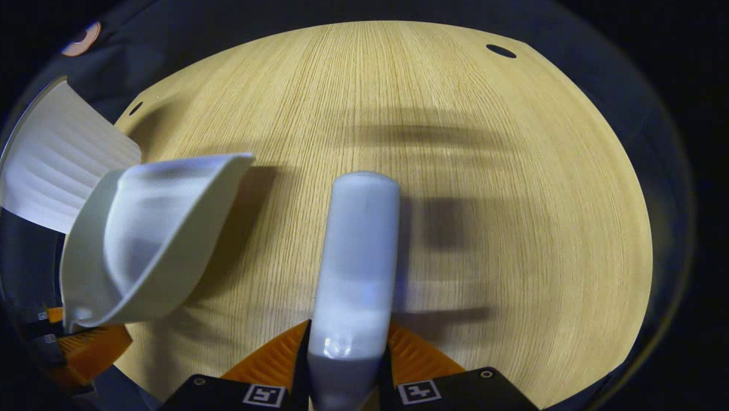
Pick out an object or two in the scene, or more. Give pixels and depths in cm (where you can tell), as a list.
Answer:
- dustpan (155, 235)
- small broom (355, 264): 10.2 cm

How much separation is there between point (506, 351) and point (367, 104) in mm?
259

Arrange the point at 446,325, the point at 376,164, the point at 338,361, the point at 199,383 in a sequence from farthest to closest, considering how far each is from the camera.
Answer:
the point at 376,164 → the point at 446,325 → the point at 338,361 → the point at 199,383

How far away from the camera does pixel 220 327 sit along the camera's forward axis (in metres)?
0.133

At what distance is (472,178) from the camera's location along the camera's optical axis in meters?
0.169

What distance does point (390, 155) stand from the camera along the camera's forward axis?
0.181 metres

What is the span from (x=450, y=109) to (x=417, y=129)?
0.158ft

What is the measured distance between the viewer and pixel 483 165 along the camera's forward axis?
0.173 m

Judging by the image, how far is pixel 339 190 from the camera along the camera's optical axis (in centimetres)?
11.7

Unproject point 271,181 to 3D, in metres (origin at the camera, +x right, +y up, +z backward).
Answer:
(-0.074, 0.023, -0.179)

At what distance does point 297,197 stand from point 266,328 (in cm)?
11.2

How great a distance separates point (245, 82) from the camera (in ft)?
0.814

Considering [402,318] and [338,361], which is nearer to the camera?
[338,361]

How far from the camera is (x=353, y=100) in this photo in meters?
0.210

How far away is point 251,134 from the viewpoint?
8.04 inches

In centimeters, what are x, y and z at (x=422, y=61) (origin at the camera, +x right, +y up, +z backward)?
(7.7, 20.0, -23.5)

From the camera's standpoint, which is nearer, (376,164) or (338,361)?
(338,361)

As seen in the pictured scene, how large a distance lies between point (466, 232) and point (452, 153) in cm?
7.2
